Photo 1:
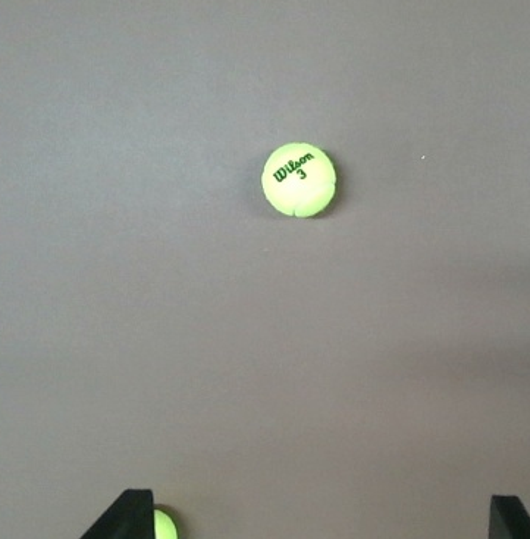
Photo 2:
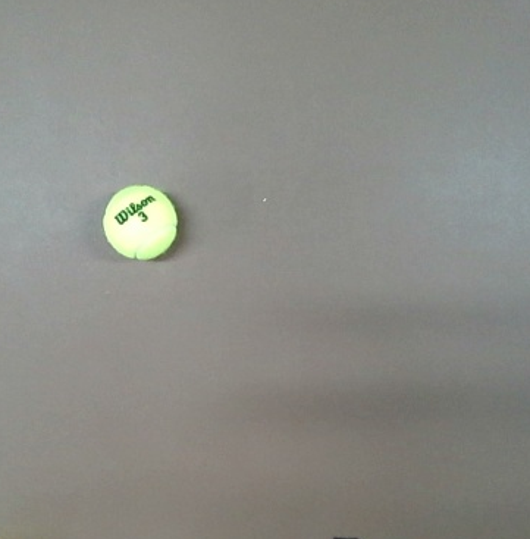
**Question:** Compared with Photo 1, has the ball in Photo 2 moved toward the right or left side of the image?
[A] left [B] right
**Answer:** A

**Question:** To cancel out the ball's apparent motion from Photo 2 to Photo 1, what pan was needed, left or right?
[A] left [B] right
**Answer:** B

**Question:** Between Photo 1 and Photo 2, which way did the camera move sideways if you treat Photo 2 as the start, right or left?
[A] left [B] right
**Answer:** A

